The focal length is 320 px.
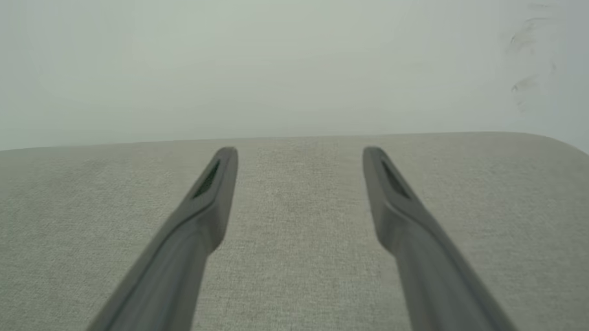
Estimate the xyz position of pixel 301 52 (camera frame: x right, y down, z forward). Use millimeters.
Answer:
(15, -226, 614)

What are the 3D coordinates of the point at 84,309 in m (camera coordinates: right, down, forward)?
(-0.166, 0.114, 0.253)

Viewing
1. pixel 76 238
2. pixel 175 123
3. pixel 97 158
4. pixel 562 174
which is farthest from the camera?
pixel 175 123

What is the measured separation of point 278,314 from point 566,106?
70.2 centimetres

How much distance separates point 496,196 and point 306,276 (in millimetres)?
226

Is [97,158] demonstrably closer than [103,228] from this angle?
No

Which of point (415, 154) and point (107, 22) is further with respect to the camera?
point (107, 22)

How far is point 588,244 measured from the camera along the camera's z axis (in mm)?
272

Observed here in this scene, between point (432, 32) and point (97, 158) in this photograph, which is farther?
point (432, 32)

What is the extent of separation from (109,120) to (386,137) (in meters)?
0.64

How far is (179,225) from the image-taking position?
79 mm

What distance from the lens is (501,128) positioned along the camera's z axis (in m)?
0.64

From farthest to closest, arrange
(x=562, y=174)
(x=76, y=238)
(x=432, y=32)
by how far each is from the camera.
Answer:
(x=432, y=32)
(x=562, y=174)
(x=76, y=238)

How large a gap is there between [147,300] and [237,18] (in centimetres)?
62.4

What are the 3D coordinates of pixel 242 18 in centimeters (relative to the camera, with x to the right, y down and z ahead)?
(-10.2, -28.9, 59.5)

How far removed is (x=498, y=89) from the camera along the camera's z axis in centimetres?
60.5

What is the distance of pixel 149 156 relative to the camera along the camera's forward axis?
481 mm

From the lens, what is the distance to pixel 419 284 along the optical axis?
0.229 feet

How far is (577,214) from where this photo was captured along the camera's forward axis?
1.000 feet

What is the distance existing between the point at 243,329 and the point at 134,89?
634 millimetres

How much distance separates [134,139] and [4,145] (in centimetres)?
39.8

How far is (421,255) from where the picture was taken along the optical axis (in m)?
0.07

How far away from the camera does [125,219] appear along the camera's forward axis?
341mm
